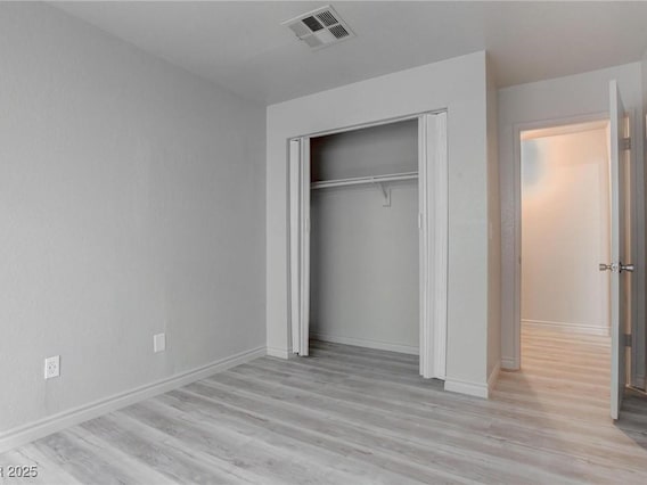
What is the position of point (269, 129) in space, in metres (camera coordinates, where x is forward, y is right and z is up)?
(3.80, -0.53, 1.13)

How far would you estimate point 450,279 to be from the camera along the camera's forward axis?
2812mm

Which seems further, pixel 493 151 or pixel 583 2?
pixel 493 151

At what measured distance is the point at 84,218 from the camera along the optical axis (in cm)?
239

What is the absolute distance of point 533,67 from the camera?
2928mm

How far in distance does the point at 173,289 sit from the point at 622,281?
10.5 feet

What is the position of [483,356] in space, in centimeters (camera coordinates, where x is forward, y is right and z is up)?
(265, 114, -81)

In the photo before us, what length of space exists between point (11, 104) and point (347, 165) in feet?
9.26

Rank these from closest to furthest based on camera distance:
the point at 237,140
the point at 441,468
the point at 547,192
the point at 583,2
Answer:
the point at 441,468 < the point at 583,2 < the point at 237,140 < the point at 547,192

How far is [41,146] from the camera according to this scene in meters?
2.20

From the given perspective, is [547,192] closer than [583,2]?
No

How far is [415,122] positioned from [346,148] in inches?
31.7

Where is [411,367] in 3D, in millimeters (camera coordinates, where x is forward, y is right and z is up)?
(3333, 785, -1104)

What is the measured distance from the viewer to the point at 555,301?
4.63 m

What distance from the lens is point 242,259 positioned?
139 inches

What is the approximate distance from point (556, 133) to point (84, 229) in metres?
3.97

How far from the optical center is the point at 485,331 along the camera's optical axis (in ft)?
8.72

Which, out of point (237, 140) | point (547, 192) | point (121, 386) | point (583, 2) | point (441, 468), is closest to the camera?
point (441, 468)

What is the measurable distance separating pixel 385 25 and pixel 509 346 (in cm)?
274

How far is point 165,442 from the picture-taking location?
2094mm

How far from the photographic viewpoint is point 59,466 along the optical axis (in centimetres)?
189

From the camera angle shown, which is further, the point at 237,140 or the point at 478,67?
the point at 237,140

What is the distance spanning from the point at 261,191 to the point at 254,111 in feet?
2.55
